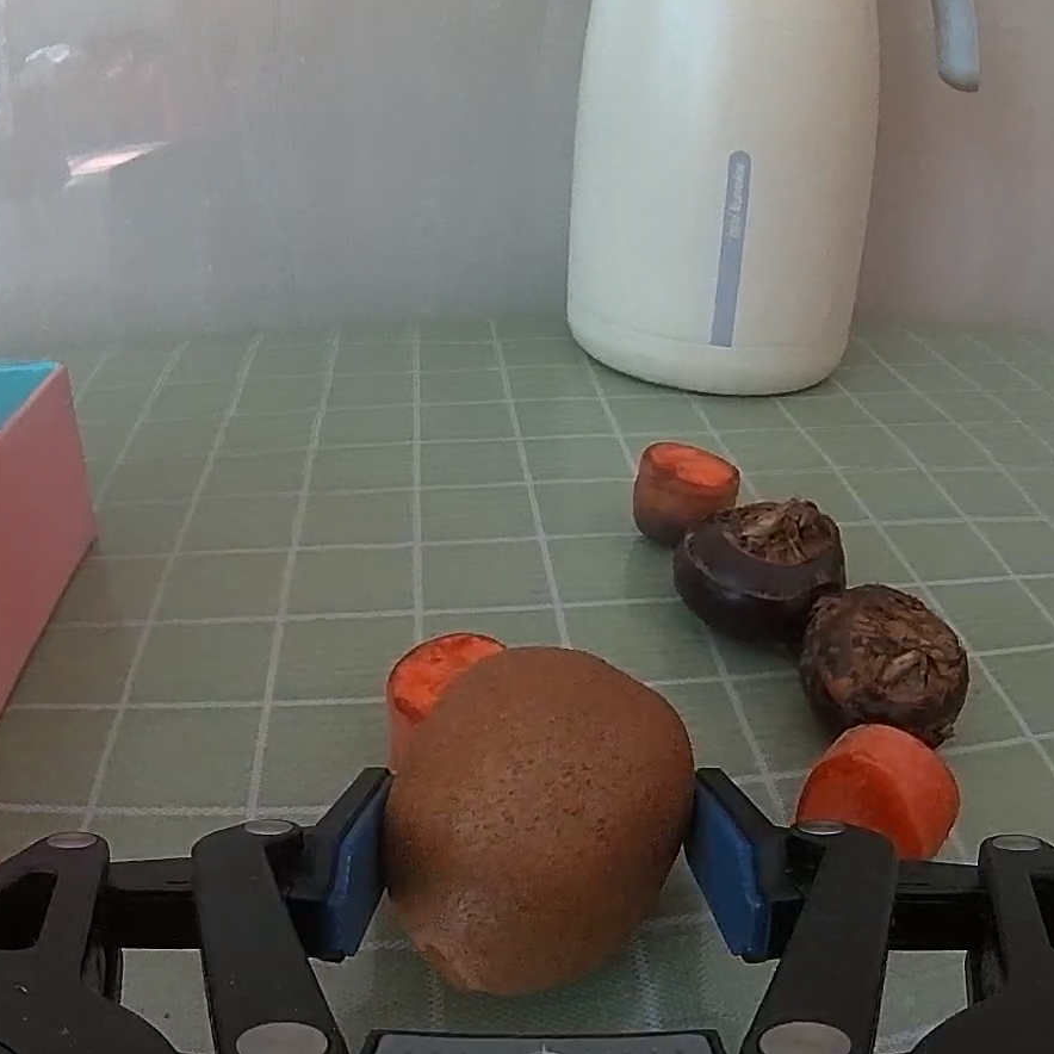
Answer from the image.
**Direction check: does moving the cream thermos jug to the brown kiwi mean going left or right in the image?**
Left

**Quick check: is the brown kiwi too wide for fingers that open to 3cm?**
Yep

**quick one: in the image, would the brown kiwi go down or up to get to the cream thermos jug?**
Up

